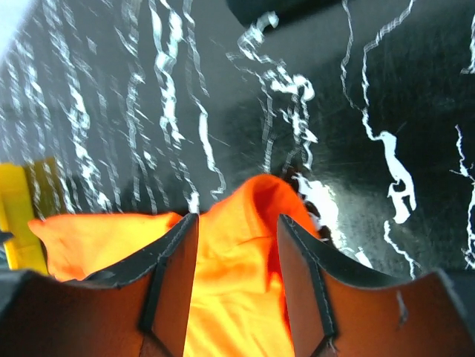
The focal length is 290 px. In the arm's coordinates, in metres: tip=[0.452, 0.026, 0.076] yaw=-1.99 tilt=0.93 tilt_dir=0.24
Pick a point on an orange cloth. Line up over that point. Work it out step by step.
Orange cloth: pixel (238, 315)
Where the gripper would land: (299, 196)
Offset right in the picture ≈ -0.047 m
Offset up in the picture ≈ -0.108 m
Picture right, in the arm's axes = (cos(yaw), sin(yaw)) = (cos(-1.99), sin(-1.99)) = (-0.407, -0.913)
Picture up, in the arm's axes = (-sin(yaw), cos(yaw)) = (0.913, -0.407)
Move = offset right · picture right + offset up · picture up = -0.047 · (-0.407, -0.913) + (-0.108) · (0.913, -0.407) = (-0.079, 0.087) m
New position = tip + move = (0.452, 0.026) + (-0.079, 0.087) = (0.373, 0.113) m
Length of the move = √((-0.079)² + 0.087²) = 0.118 m
Lined up already (within 0.02 m)? 0.118 ≥ 0.02, so no
